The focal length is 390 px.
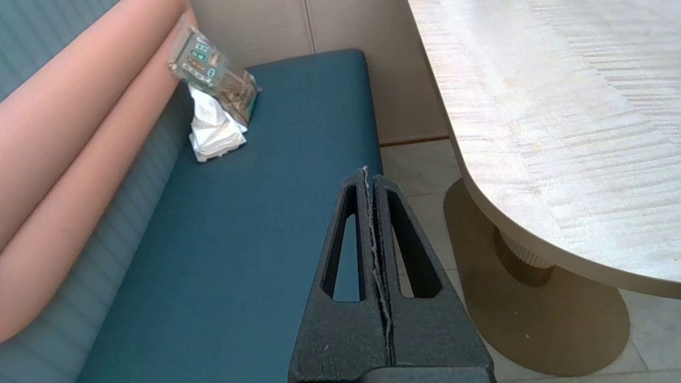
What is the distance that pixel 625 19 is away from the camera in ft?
1.866

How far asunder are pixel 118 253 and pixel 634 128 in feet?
2.891

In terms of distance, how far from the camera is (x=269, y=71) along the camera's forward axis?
4.496ft

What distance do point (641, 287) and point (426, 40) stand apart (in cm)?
46.3

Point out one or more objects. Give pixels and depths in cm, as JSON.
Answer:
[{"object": "blue bench seat", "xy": [246, 230], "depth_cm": 81.9}]

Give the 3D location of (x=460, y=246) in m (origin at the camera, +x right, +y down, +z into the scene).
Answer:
(0.374, 0.173, 1.221)

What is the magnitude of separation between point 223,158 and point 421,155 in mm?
874

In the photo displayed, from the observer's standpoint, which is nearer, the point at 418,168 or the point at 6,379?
the point at 6,379

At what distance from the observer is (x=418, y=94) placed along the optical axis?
158.5 cm

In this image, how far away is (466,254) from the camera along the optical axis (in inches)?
47.23

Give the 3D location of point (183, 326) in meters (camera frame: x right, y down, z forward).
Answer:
(-0.278, 0.240, 0.672)

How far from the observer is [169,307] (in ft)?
2.321

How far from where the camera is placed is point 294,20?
1.386 m

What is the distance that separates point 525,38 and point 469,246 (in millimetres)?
767

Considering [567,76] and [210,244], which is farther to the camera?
[210,244]

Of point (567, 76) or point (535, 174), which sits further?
point (567, 76)

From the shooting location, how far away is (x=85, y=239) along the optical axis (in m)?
0.647

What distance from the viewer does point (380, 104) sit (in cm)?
162.0
